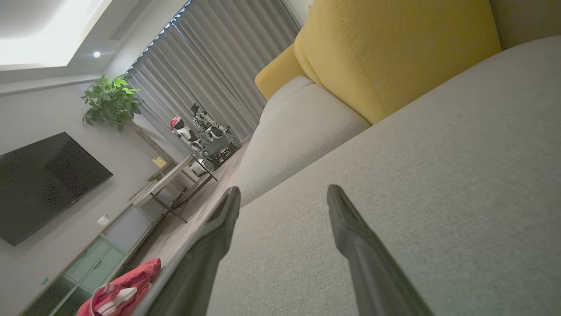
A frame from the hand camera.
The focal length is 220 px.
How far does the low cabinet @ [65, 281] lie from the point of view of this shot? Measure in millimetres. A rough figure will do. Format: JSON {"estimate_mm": 1642}
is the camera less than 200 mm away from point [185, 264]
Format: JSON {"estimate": true}
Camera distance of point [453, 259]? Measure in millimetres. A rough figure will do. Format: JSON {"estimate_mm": 170}
